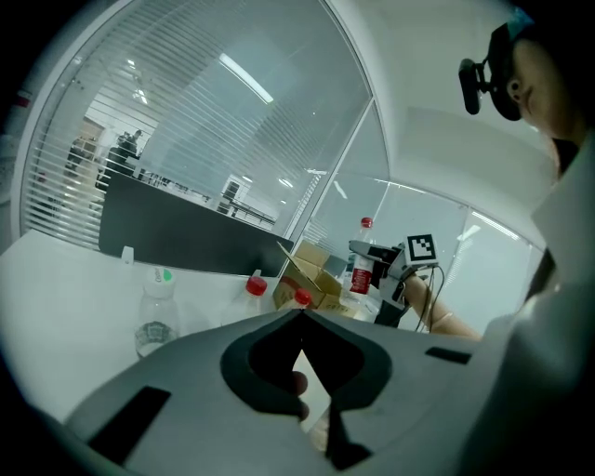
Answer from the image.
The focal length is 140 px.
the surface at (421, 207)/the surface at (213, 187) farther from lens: surface at (421, 207)
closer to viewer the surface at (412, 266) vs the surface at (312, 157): surface at (412, 266)
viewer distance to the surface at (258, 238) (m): 0.615
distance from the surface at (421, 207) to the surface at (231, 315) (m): 2.207
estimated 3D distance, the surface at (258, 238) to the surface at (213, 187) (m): 0.285
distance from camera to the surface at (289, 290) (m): 0.494
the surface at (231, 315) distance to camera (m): 0.196
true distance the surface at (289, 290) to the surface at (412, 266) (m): 0.396
